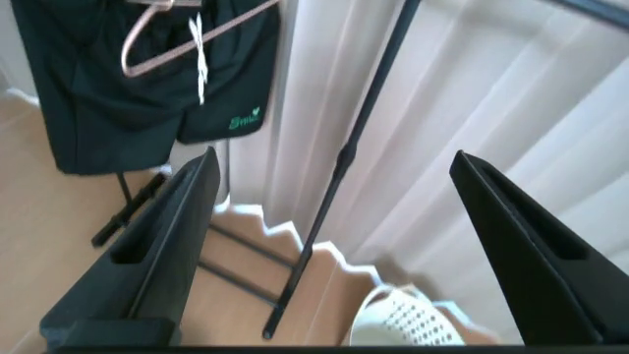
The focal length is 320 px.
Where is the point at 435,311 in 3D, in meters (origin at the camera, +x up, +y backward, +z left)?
(-0.444, -1.052, -0.403)

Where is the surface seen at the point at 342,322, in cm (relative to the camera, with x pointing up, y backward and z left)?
(-58.6, -128.5, -11.3)

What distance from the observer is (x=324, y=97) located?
907 mm

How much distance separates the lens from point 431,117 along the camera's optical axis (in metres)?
0.794

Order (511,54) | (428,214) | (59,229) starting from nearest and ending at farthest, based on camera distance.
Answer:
(511,54)
(428,214)
(59,229)

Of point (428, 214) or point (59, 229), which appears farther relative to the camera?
point (59, 229)

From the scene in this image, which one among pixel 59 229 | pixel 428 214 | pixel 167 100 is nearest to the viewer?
pixel 167 100

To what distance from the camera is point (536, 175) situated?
765mm

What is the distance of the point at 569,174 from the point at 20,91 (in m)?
2.321

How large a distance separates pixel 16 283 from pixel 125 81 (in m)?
1.008

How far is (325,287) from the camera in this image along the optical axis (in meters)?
1.359

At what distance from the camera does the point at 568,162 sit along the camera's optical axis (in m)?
0.713

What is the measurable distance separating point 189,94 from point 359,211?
29.09 inches

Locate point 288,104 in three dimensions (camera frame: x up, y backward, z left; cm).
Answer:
(20.2, -88.3, 7.2)

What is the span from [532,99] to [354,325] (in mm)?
782

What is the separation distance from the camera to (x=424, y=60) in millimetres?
714

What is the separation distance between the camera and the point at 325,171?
1.075 metres

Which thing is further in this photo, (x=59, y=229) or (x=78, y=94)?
(x=59, y=229)

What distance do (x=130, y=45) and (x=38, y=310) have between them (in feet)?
3.484

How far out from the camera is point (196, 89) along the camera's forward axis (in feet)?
2.317

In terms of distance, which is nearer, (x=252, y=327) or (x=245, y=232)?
(x=252, y=327)

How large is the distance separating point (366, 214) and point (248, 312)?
1.946ft

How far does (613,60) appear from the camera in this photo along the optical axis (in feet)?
1.818
